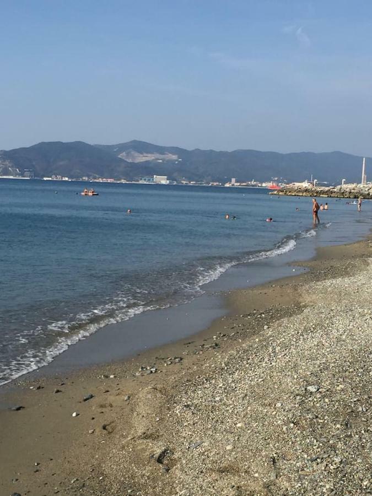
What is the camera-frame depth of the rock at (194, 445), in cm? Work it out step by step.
Opposite edges: (187, 447), (203, 442)
Actual span parallel to the image plane ≈ 21.7 cm
Span in the image = √((203 − 187)² + (447 − 442)²) = 17 px
Focal length ≈ 540 px
Distance from the camera = focal length × actual span ÷ span in the image = 540 × 21.7 ÷ 17 = 689.3 cm
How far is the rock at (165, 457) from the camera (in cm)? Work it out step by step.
Opposite edges: (170, 450), (157, 463)
Actual span parallel to the image plane ≈ 23.6 cm
Span in the image = √((170 − 157)² + (463 − 450)²) = 18 px
Distance from the camera = focal length × actual span ÷ span in the image = 540 × 23.6 ÷ 18 = 708.0 cm
